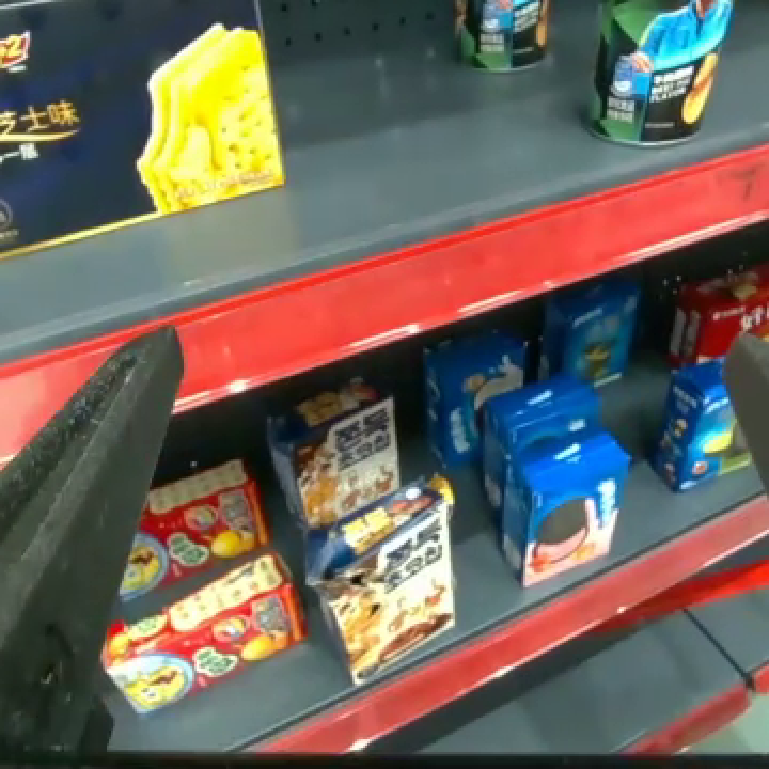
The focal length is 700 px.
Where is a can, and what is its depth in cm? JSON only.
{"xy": [641, 73], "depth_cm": 35.4}
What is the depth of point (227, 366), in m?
0.290
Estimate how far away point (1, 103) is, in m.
0.286
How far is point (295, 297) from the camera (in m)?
0.291
